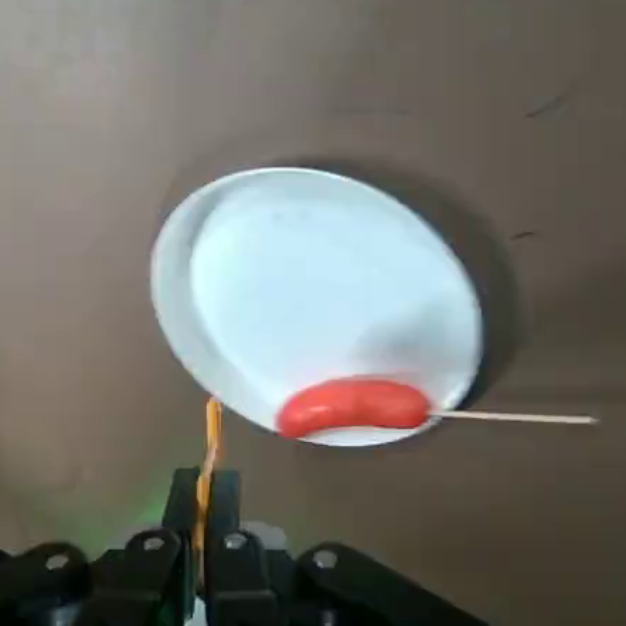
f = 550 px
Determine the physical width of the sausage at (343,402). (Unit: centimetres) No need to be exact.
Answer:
3 centimeters
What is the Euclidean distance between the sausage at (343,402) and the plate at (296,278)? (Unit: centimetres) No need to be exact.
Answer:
8 centimeters
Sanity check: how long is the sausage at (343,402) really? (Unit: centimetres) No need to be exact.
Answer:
9 centimeters
